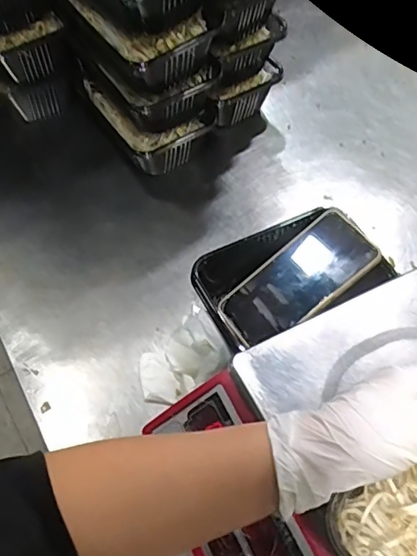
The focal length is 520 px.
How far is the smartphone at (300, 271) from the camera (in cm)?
52.2
